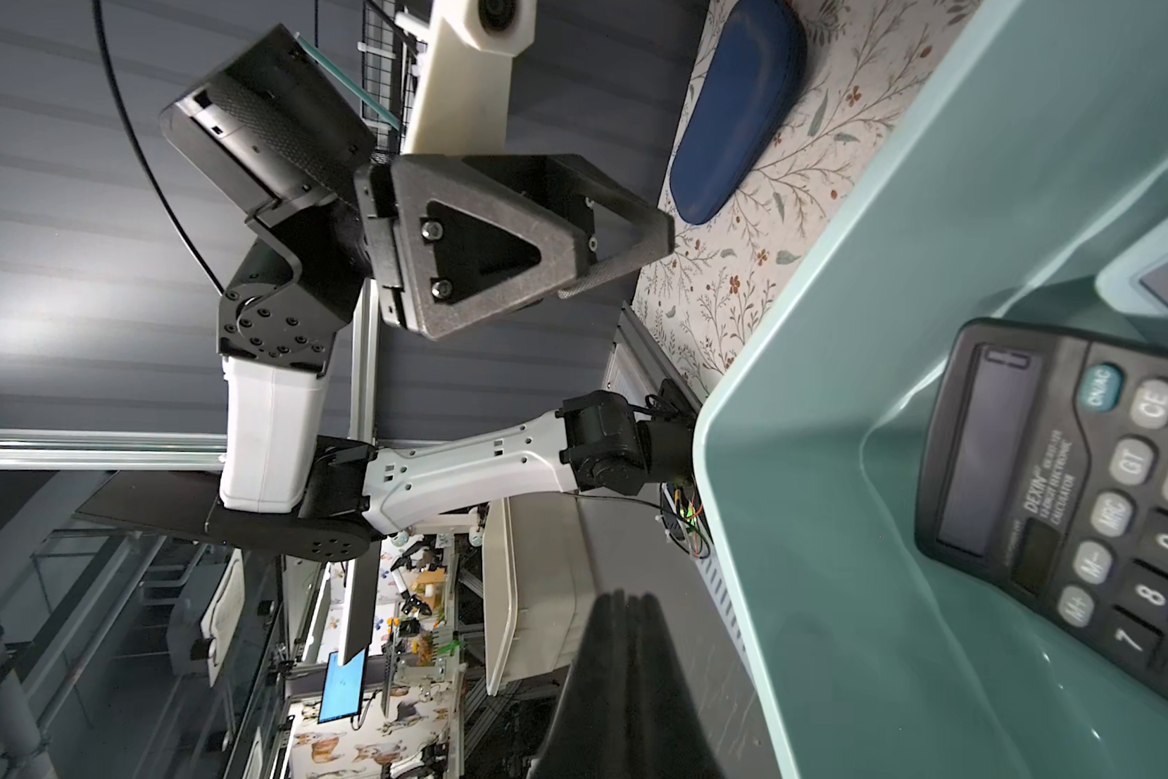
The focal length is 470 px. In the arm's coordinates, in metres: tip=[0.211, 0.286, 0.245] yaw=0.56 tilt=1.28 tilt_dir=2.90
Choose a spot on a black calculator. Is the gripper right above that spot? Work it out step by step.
Black calculator: at (1147, 520)
Where the gripper would land: (1152, 572)
Gap right in the picture ~ 0.004 m
Gap up in the picture ~ 0.016 m
Picture right, in the arm's axes = (cos(yaw), sin(yaw)) = (cos(0.56), sin(0.56)) = (0.847, 0.531)
Picture up, in the arm's axes = (-sin(yaw), cos(yaw)) = (-0.531, 0.847)
Move = gap right * picture right + gap up * picture up = 0.004 * (0.847, 0.531) + 0.016 * (-0.531, 0.847) = (-0.005, 0.016) m
Goal = tip + move = (0.211, 0.286) + (-0.005, 0.016) = (0.206, 0.302) m
Distance to move = sqrt((-0.005)**2 + 0.016**2) = 0.017 m
Lined up (within 0.02 m)? 0.017 < 0.02, so yes
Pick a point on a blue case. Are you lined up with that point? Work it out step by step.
Blue case: at (738, 102)
Where the gripper would land: (1152, 572)
Gap right in the picture ~ -0.192 m
Gap up in the picture ~ 0.349 m
Picture right, in the arm's axes = (cos(yaw), sin(yaw)) = (cos(0.56), sin(0.56)) = (0.847, 0.531)
Picture up, in the arm's axes = (-sin(yaw), cos(yaw)) = (-0.531, 0.847)
Move = gap right * picture right + gap up * picture up = -0.192 * (0.847, 0.531) + 0.349 * (-0.531, 0.847) = (-0.348, 0.194) m
Goal = tip + move = (0.211, 0.286) + (-0.348, 0.194) = (-0.137, 0.480) m
Distance to move = sqrt((-0.348)**2 + 0.194**2) = 0.398 m
Lined up (within 0.02 m)? 0.398 >= 0.02, so no
